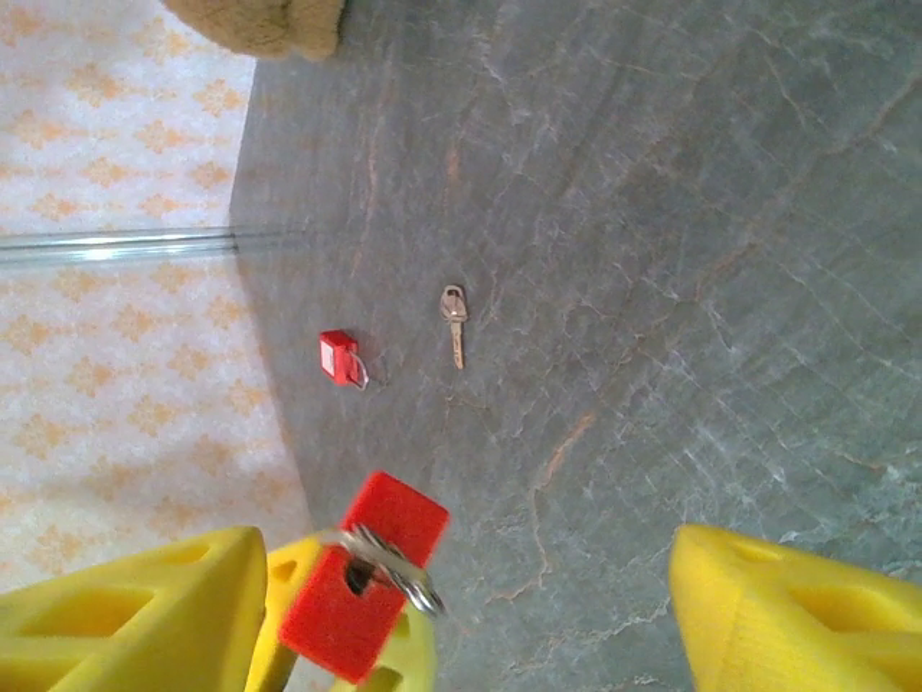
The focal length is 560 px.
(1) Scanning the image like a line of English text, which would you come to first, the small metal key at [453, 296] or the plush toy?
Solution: the plush toy
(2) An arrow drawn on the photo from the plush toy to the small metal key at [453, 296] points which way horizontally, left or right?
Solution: right
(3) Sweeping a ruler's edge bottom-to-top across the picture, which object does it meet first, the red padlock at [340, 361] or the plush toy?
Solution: the red padlock
